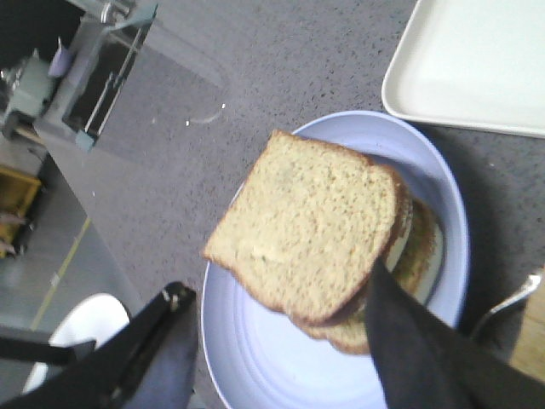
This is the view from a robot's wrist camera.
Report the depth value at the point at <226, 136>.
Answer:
0.486 m
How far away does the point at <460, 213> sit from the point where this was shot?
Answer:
0.208 m
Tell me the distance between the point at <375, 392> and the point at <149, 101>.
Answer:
0.637 m
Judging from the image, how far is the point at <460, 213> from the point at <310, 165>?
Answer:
0.094 m
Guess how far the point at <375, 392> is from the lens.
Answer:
0.234 m
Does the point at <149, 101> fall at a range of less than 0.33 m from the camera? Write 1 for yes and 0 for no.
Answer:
0
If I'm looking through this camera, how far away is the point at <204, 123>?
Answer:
0.540 m
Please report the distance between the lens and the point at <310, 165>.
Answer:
0.266 m
